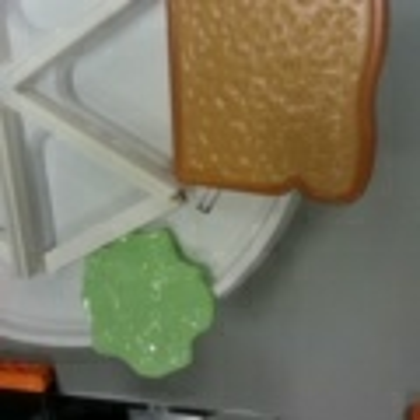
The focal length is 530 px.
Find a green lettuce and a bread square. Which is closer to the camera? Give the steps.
Green lettuce: at (148, 302), depth ~ 25.9 cm
Bread square: at (274, 92), depth ~ 19.9 cm
Depths: 19.9 < 25.9
Closer: bread square
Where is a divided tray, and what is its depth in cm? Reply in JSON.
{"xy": [54, 316], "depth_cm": 28.4}
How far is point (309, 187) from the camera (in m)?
0.21
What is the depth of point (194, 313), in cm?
25.1
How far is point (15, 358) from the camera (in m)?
0.41
